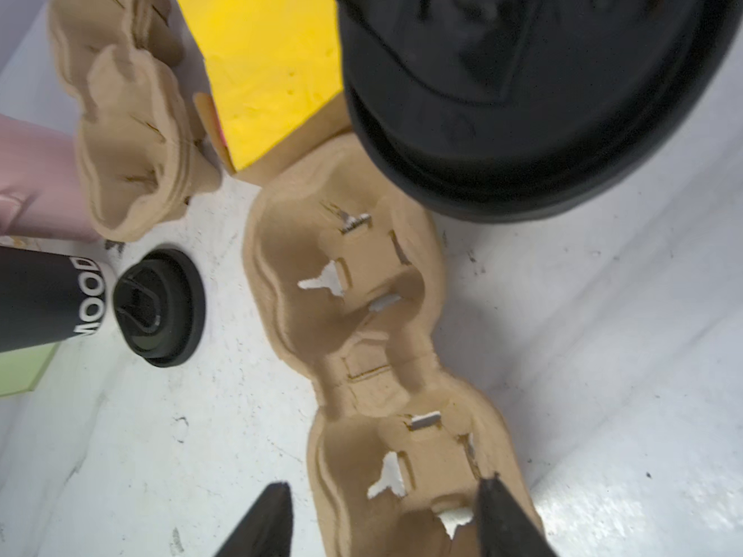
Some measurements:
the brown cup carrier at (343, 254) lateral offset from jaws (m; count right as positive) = -0.020
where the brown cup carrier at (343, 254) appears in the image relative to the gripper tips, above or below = above
